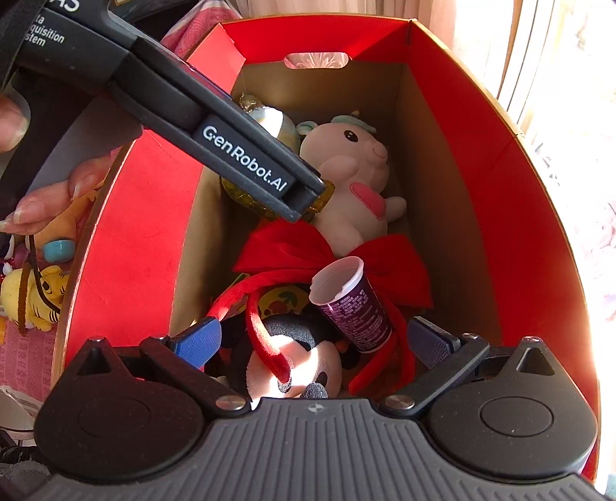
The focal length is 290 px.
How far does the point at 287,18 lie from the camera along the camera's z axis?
0.884 feet

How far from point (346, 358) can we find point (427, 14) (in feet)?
2.042

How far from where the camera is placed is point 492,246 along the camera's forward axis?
0.185 m

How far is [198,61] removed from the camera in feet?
0.717

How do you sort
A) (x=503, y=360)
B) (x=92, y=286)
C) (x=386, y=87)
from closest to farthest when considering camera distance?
(x=503, y=360)
(x=92, y=286)
(x=386, y=87)

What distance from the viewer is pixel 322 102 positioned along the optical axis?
15.38 inches

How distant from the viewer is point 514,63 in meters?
0.464

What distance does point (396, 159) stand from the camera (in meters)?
0.394

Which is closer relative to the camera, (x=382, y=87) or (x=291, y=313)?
(x=291, y=313)

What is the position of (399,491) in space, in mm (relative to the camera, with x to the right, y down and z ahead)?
(13, 39, 32)

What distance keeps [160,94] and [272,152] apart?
0.038 metres

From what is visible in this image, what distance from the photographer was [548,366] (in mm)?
61

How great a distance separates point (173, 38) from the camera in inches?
16.86

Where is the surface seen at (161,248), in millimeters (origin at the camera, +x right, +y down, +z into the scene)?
(-105, -1, 175)

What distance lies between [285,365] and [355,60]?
0.373 m

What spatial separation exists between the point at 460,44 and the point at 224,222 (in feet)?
1.738

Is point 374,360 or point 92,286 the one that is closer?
point 92,286

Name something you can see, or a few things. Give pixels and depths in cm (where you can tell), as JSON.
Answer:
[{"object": "pink pig", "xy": [354, 181], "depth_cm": 31.5}, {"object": "yellow tiger plush", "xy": [34, 300]}, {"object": "red headband", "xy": [265, 335], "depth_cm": 18.8}, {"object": "orange plush", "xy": [63, 227]}, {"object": "purple paper cup", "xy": [350, 304], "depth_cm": 18.8}, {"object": "big red bow", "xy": [292, 246], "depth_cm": 25.2}]
